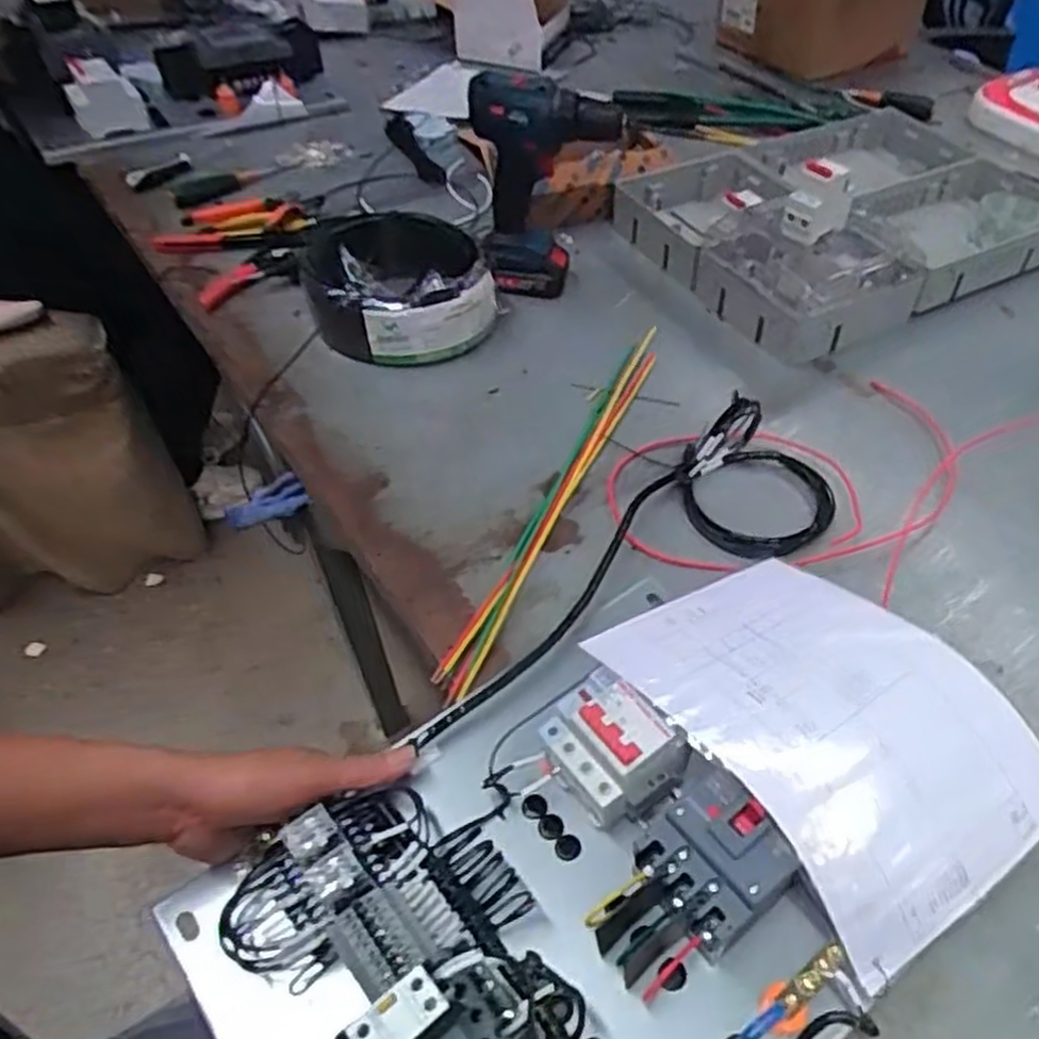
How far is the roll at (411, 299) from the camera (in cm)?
87.9
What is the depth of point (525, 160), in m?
0.840
